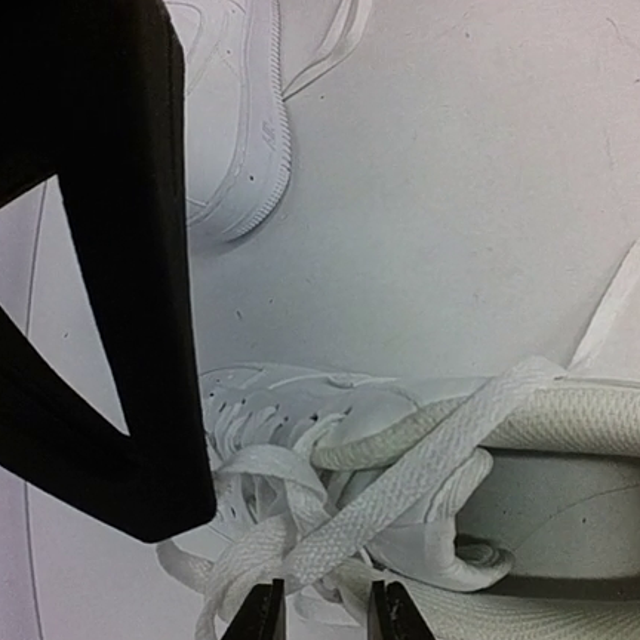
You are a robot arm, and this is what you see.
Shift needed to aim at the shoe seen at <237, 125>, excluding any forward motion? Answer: Left 0.050 meters, then up 0.086 meters
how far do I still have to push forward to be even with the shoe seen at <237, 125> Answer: 0.201 meters
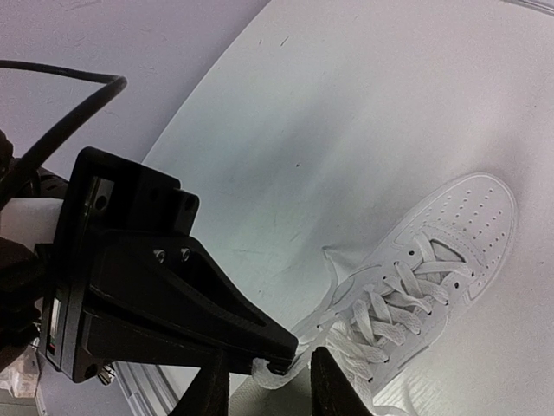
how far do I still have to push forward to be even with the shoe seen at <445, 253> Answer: 0.078 meters
